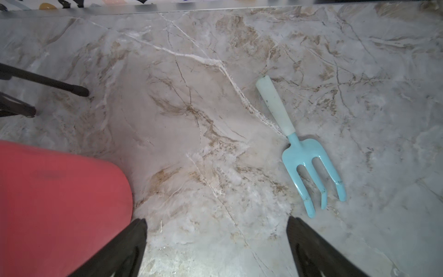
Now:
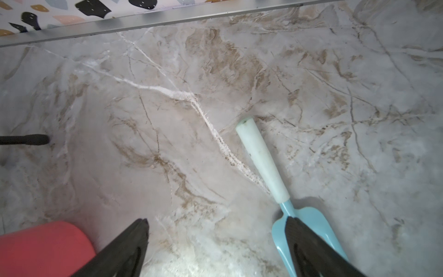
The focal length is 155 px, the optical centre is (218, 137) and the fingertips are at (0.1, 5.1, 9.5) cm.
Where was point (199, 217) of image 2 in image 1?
[224, 153]
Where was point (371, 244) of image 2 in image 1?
[352, 166]
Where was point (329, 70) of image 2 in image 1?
[322, 49]
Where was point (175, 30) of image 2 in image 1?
[208, 14]
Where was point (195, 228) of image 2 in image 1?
[219, 161]
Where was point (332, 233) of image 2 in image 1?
[327, 157]
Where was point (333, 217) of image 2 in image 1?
[326, 148]
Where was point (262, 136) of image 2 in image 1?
[275, 89]
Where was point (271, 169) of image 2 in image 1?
[282, 111]
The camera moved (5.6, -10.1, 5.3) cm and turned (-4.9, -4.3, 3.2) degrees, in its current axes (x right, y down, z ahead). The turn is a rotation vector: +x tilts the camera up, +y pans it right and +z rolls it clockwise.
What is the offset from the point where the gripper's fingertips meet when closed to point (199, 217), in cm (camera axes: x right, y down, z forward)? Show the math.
In image 1: (224, 153)
Lens distortion: small
Corrected for the turn = (224, 153) rotated by (4.9, 4.3, -3.2) degrees = (236, 139)
Parallax in y = 139 - 217 = -78 px
Pixels from centre = 139 - 137 = 2 px
Depth = (focal length * move down - pixels from centre * move ahead) / parallax = (155 * (-10.1) - 2 * 5.3) / (-78) = (-1565.5 - 10.6) / (-78) = -1576.1 / (-78) = 20.2 cm
Right of the camera: about -2.4 cm
Down from the camera: about 9.8 cm
Offset = (right, down, depth) - fingertips = (-2.4, 9.8, 20.2) - (0.1, 5.1, 9.5) = (-2.5, 4.7, 10.7) cm
Would closing now pinch that exact spot? no
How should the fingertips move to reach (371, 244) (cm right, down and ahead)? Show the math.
In image 1: (352, 166)
Lens distortion: small
Corrected for the turn = (352, 166) rotated by (4.9, 4.3, -3.2) degrees = (373, 146)
Parallax in y = 146 - 244 = -98 px
Pixels from centre = 146 - 137 = 9 px
Depth = (focal length * move down - pixels from centre * move ahead) / parallax = (155 * (-10.1) - 9 * 5.3) / (-98) = (-1565.5 - 47.7) / (-98) = -1613.2 / (-98) = 16.5 cm
Right of the camera: about 16.4 cm
Down from the camera: about 10.6 cm
Offset = (right, down, depth) - fingertips = (16.4, 10.6, 16.5) - (0.1, 5.1, 9.5) = (16.3, 5.5, 7.0) cm
Would closing now pinch that exact spot? no
